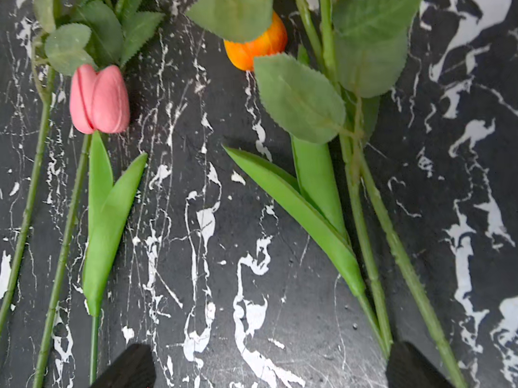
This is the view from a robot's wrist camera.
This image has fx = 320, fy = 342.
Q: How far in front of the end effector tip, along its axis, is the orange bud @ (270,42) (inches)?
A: 5.0
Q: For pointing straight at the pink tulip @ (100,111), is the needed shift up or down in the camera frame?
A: up
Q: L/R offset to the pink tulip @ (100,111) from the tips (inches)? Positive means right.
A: -4.7
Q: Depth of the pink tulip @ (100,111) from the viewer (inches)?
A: 8.5
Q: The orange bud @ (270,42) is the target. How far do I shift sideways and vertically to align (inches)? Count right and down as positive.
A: -0.3, -2.7
